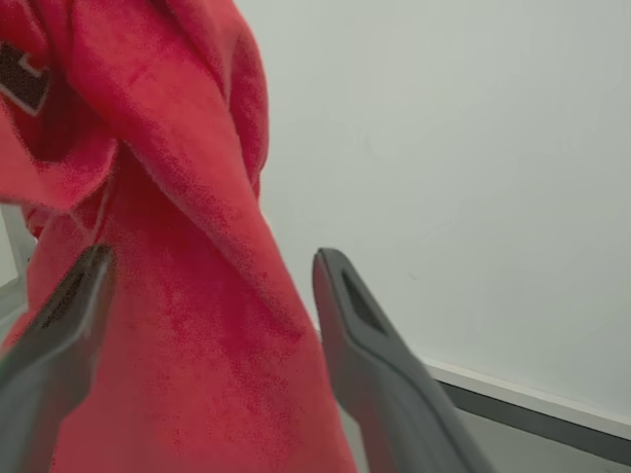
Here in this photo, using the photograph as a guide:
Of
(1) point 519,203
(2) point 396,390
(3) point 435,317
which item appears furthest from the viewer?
(3) point 435,317

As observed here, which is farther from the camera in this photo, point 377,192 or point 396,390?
point 377,192

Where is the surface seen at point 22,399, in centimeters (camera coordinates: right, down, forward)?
(-4.1, 2.3, 6.5)

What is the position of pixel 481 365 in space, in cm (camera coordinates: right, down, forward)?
(22.3, 17.9, 74.7)

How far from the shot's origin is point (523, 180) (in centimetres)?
61.9

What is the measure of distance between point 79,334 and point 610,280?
0.66 m

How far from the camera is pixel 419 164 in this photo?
65.7 centimetres

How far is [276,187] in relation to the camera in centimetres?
75.4

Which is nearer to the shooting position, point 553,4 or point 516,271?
point 553,4

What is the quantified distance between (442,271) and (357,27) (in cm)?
33.2

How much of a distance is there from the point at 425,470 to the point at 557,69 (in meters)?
0.58

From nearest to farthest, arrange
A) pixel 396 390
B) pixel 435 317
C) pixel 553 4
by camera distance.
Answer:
pixel 396 390 < pixel 553 4 < pixel 435 317

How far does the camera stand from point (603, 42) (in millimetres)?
533

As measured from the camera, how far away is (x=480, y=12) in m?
0.56

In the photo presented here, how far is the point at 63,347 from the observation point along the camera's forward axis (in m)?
0.07

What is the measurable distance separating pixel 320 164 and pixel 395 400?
64.6 cm

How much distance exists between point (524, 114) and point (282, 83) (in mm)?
291

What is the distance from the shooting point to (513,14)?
0.55 m

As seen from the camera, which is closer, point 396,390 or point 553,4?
point 396,390

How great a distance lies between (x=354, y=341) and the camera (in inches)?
3.35

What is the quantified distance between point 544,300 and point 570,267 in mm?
55

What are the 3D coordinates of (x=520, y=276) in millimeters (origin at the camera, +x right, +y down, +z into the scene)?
(246, 49, 670)

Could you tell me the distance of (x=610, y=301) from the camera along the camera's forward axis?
0.64 metres
